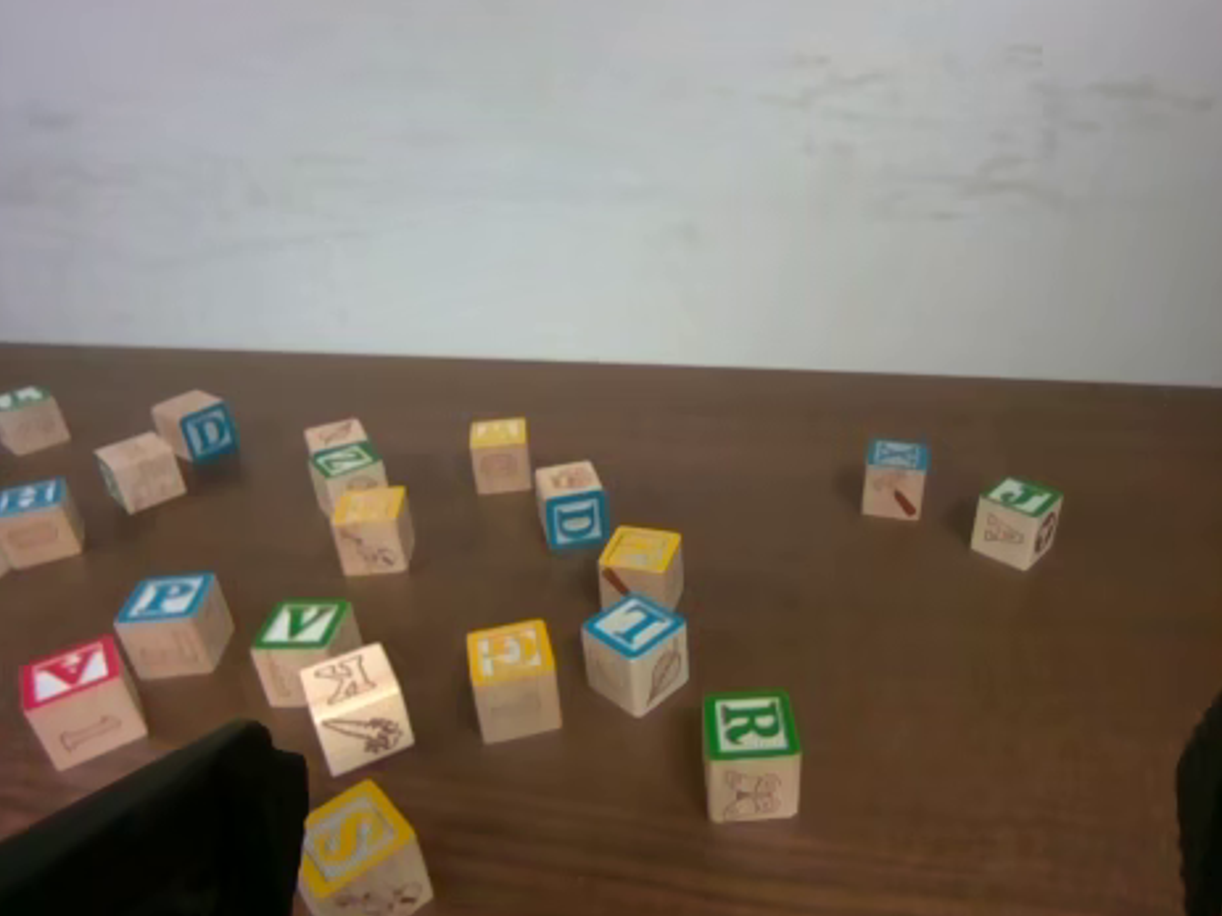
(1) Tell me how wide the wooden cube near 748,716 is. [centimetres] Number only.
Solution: 3.1
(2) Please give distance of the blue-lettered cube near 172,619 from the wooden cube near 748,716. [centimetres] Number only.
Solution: 23.7
